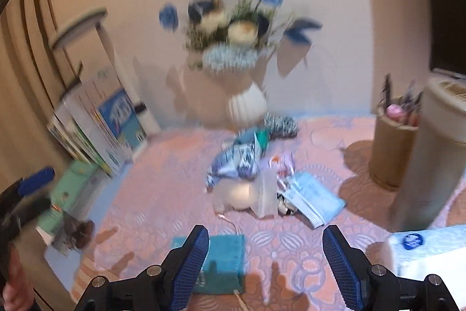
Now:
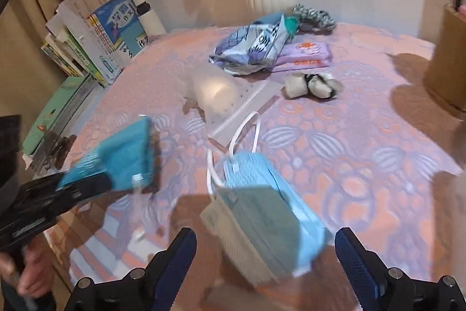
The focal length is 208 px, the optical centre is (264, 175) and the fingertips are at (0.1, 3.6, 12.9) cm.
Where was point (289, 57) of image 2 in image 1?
[264, 172]
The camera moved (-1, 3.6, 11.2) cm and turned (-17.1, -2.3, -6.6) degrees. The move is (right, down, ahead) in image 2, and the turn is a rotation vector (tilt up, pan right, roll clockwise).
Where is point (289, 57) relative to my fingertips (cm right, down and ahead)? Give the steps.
Same point in image 1: (264, 172)
Lens distortion: too large to triangulate
Depth by eye ≈ 22.0 cm
Right of the camera ≈ 3.0 cm
Down from the camera ≈ -14.1 cm
From the fingertips = (right, down, depth) − fingertips = (3.0, -14.1, 22.0) − (0.1, 3.6, 12.9) = (2.9, -17.7, 9.1) cm
Would closing now pinch that exact spot? no
